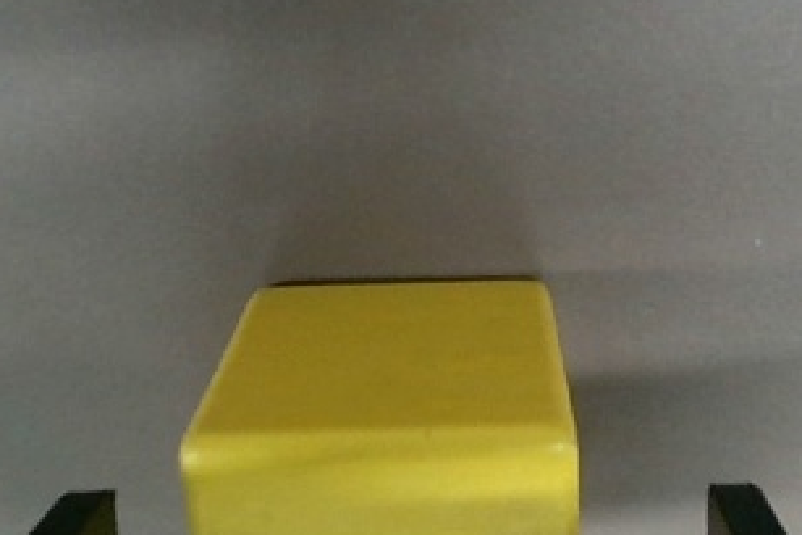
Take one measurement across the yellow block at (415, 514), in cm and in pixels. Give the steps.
Actual size: about 4.9 cm
Opposite edges: (191, 521), (576, 510)
Size in pixels = sqrt((576 - 191)^2 + (521 - 510)^2) = 385 px
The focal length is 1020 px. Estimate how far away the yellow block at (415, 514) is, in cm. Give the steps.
Depth = focal length * actual size / size in pixels = 1020 * 4.9 / 385 = 13.0 cm
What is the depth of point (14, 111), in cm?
15.8
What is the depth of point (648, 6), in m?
0.155
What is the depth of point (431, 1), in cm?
15.4
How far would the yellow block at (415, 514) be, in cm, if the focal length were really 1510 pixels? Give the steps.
Depth = focal length * actual size / size in pixels = 1510 * 4.9 / 385 = 19.2 cm
